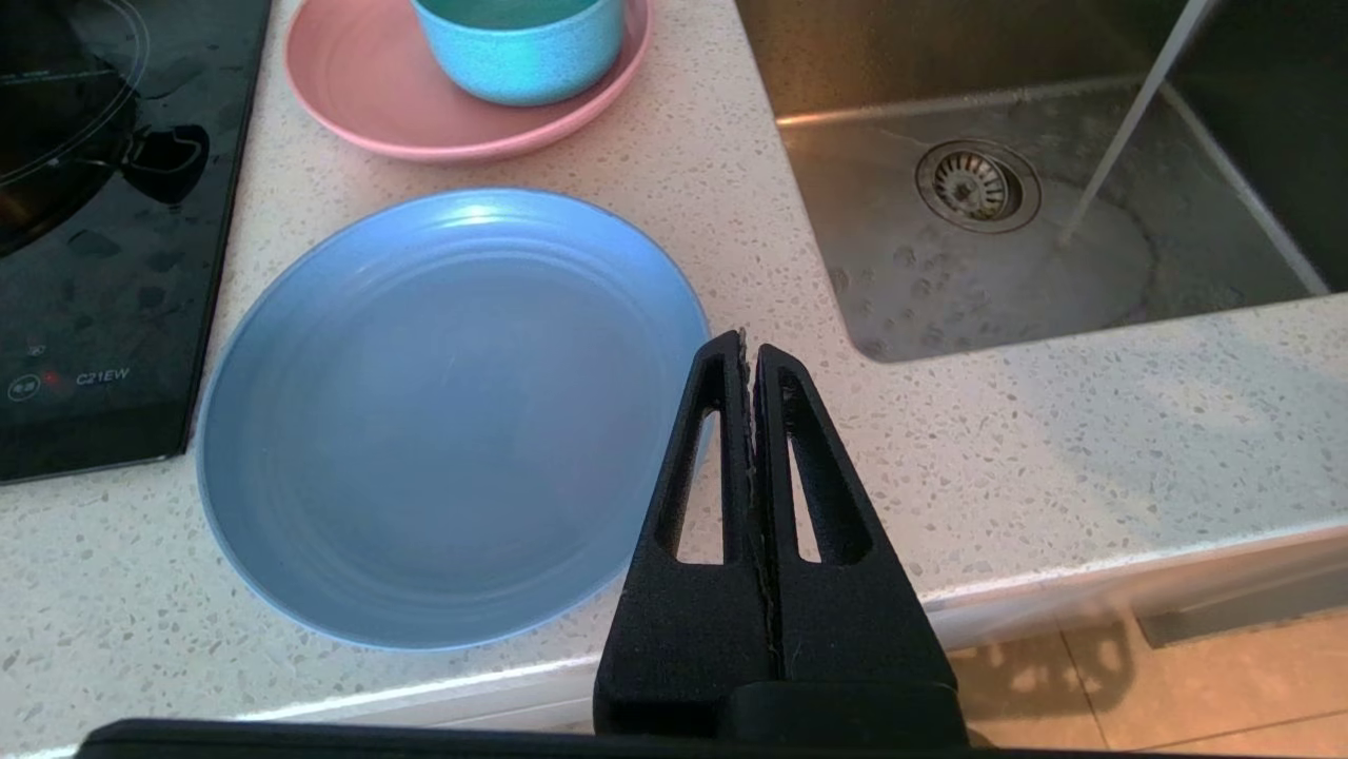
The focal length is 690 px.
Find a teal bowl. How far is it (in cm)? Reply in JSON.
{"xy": [527, 51], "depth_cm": 33.7}
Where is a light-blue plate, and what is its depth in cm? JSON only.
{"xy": [442, 402], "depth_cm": 29.7}
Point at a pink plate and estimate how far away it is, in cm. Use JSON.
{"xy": [372, 85], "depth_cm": 38.9}
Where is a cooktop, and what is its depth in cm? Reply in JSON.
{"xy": [129, 72], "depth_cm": 39.5}
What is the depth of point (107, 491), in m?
0.285
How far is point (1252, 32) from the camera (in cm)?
63.2
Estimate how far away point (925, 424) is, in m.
0.295
